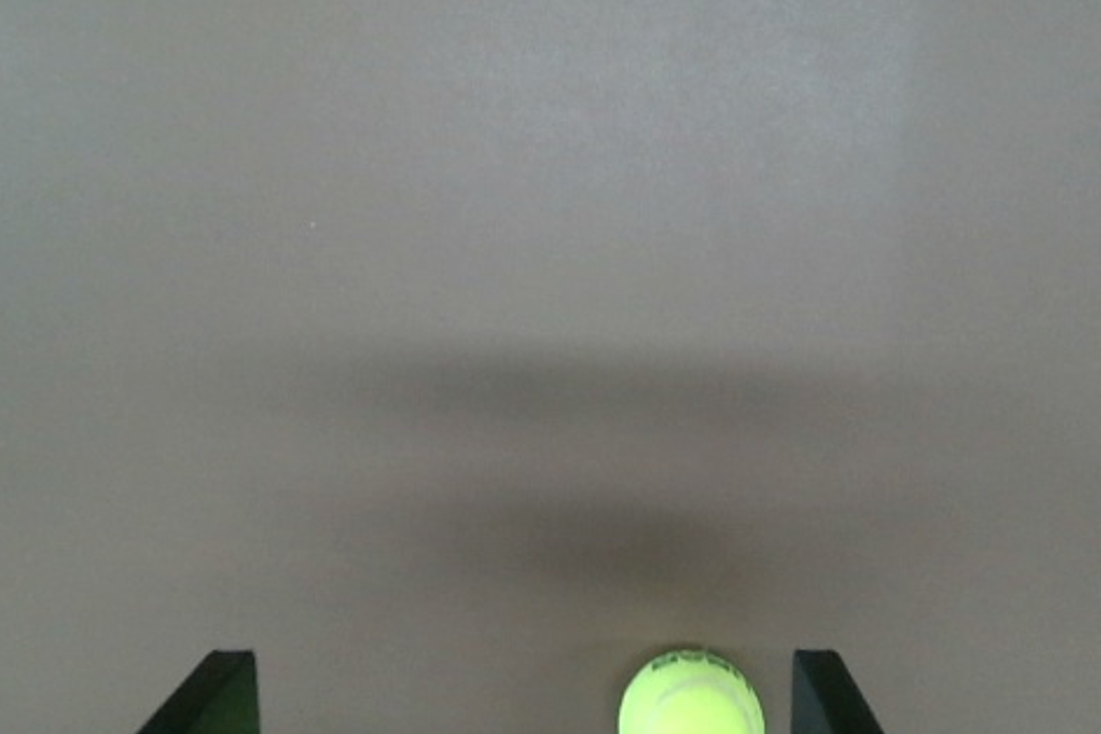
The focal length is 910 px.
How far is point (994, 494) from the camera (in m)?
0.42
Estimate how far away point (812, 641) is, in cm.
43.6
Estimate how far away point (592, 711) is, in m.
0.45
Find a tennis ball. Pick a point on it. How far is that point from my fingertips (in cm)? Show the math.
Where the fingertips would meet: at (527, 665), depth ≈ 16.4 cm
Tennis ball: at (693, 728), depth ≈ 39.0 cm
Ahead = object depth - fingertip depth = 39.0 - 16.4 = 22.6 cm
Right of the fingertips ≈ 5.7 cm
Down from the fingertips ≈ 11.3 cm
Distance = sqrt(ahead^2 + right^2 + down^2) = sqrt(22.6^2 + 5.7^2 + 11.3^2) = 25.9 cm
